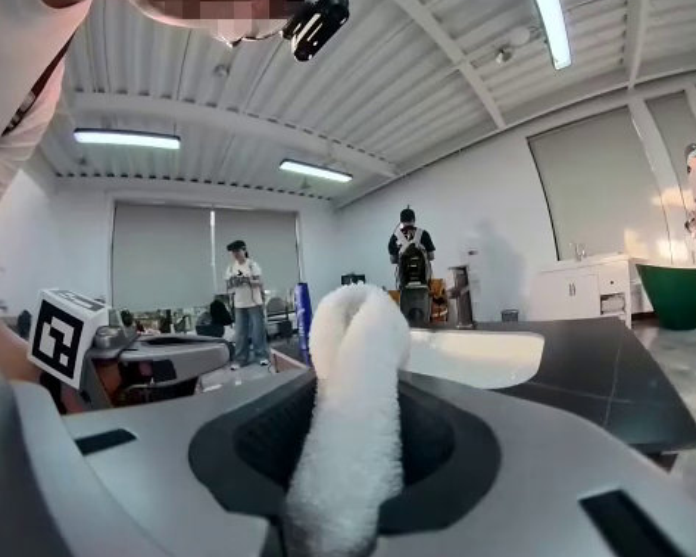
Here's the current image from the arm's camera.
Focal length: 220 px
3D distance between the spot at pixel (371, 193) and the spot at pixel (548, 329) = 4.288 m
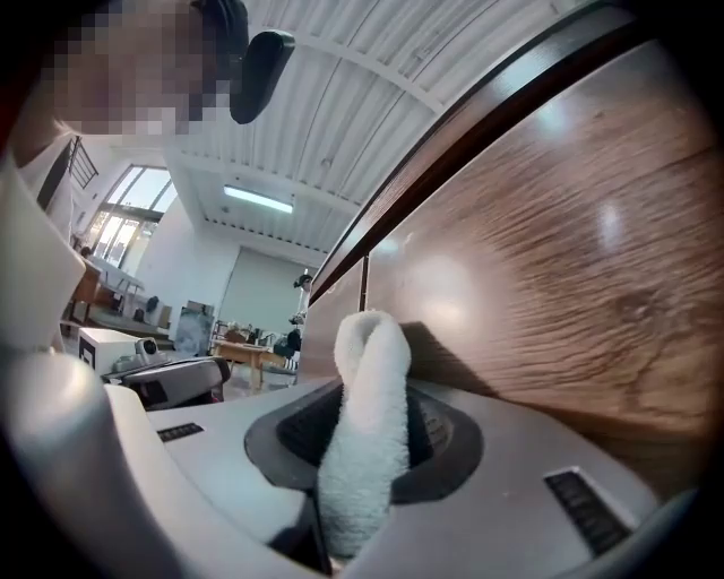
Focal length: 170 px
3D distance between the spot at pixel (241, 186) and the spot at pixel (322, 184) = 1.433 m
